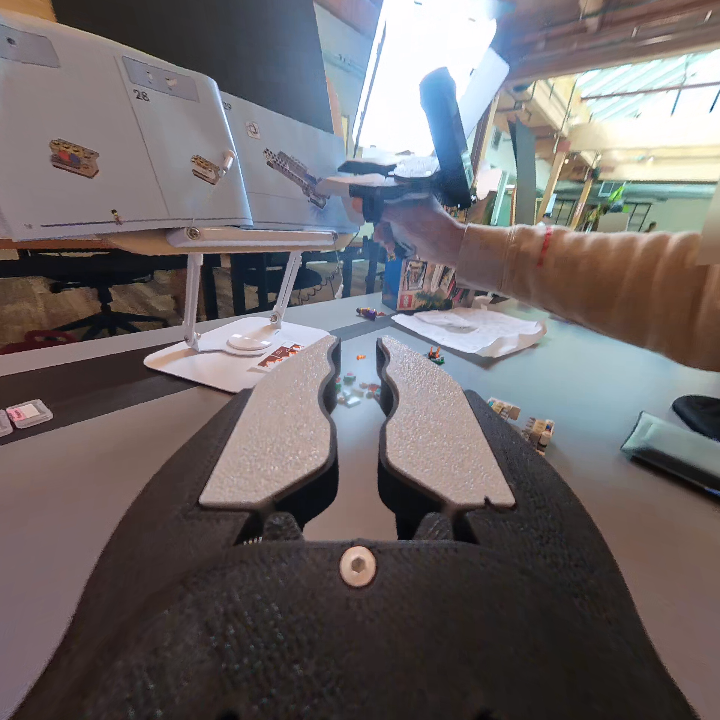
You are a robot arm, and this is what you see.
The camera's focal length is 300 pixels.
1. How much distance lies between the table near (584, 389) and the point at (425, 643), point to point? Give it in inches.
Estimated: 19.0 inches.
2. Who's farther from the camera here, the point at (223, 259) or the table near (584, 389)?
I'd go with the point at (223, 259).
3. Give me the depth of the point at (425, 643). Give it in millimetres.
Close to 42 millimetres.
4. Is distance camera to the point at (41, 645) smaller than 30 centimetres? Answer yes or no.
yes
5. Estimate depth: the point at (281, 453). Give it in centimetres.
Approximately 7.4 centimetres.
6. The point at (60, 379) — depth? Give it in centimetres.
The depth is 32.1 centimetres.
